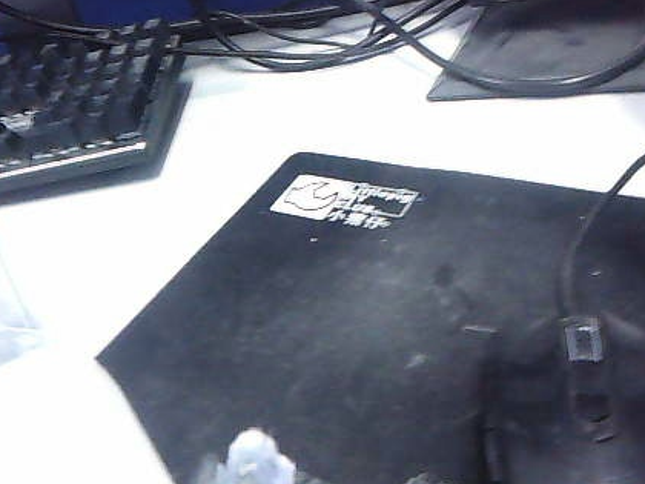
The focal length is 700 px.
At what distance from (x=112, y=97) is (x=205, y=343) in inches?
7.44

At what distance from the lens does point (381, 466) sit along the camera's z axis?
24.4 centimetres

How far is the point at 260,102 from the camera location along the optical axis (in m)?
0.474

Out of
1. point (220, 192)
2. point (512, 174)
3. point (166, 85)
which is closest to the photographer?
point (512, 174)

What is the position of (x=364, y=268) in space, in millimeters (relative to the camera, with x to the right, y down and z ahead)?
(19, 12, 321)

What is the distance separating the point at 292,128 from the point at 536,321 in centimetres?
21.4

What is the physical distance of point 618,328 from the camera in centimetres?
25.3

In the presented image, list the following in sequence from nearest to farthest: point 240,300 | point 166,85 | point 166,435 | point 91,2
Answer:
point 166,435 → point 240,300 → point 166,85 → point 91,2

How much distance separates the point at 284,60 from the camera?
510 mm

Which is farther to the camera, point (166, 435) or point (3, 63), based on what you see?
point (3, 63)

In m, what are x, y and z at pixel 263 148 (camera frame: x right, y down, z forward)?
(-0.036, -0.058, 0.425)

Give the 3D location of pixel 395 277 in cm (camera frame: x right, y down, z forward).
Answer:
(3.2, 1.5, 31.2)

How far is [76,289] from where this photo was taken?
1.166ft

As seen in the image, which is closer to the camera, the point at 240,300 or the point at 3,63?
the point at 240,300

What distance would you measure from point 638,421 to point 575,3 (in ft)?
1.043

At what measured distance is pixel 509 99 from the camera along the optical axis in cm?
40.7

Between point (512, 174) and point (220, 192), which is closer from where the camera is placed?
point (512, 174)

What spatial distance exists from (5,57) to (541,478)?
0.456m

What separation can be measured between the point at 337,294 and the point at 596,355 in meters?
0.114

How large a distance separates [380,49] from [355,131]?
102 mm

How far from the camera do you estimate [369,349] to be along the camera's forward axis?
28.4cm

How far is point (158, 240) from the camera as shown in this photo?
0.374 meters

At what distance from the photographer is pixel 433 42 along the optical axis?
0.484m
